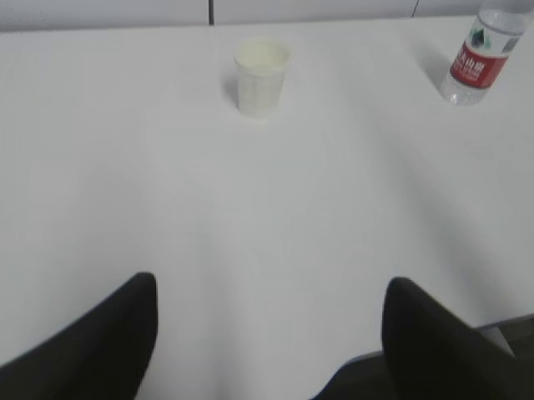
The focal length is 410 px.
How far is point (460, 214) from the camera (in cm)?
45.6
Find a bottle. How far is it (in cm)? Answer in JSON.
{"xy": [482, 57], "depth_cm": 52.3}
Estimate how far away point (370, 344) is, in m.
0.352
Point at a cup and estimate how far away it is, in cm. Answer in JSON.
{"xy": [261, 77], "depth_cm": 47.5}
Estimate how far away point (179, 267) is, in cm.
38.5
